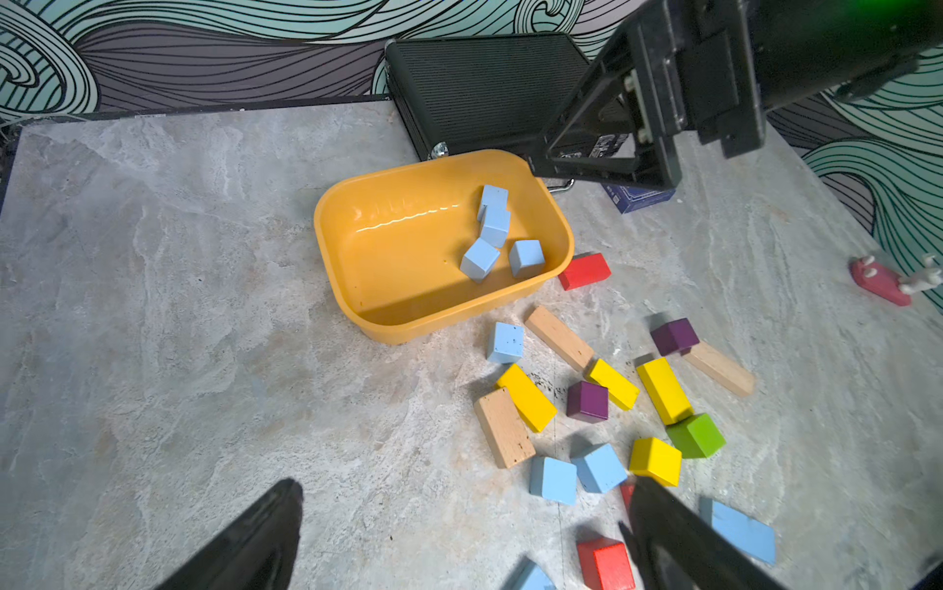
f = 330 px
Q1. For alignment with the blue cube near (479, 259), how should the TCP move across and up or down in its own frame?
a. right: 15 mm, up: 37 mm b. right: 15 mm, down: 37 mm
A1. b. right: 15 mm, down: 37 mm

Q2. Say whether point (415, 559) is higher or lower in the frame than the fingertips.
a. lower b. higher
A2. a. lower

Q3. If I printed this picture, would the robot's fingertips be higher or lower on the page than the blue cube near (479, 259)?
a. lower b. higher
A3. a. lower

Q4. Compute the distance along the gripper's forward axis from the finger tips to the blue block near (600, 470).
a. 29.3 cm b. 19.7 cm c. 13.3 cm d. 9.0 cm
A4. c. 13.3 cm

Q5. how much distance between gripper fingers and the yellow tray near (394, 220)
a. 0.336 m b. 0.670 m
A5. a. 0.336 m

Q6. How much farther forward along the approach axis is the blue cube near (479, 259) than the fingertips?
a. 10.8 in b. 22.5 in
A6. a. 10.8 in

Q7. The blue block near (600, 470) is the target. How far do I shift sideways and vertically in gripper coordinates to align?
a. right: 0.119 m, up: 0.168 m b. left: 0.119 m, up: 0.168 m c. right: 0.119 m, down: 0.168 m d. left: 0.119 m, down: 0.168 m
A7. c. right: 0.119 m, down: 0.168 m

